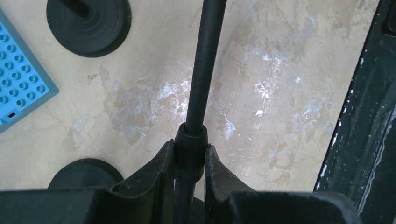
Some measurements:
Does reaching the blue baseplate @ [18, 89] mean moving the hand left or right?
A. right
B. left
B. left
Give me the range from the camera to the blue baseplate @ [18, 89].
A. 15.9 cm
B. 9.7 cm
C. 26.2 cm
D. 5.9 cm
C. 26.2 cm
